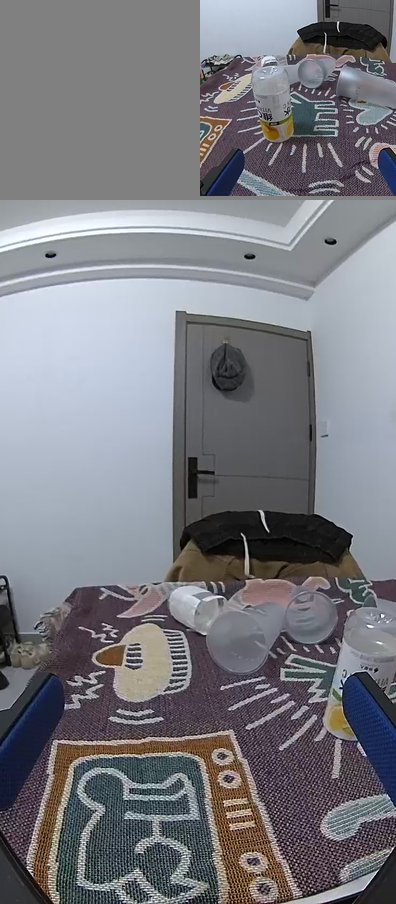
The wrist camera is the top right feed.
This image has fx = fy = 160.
Which of these is closer to the viewer: the frosted cup seen at 373,88 or the inverted bottle seen at 273,104? Tell me briefly.
Answer:
Should be the inverted bottle.
Checking: how far is point 206,146 from my camera right now? Answer in a sentence.
Answer:
Point 206,146 sits about 287 millimetres away.
How far does point 362,81 lie from the point of view of this shot? Tell me briefly.
Answer:
Around 358 millimetres.
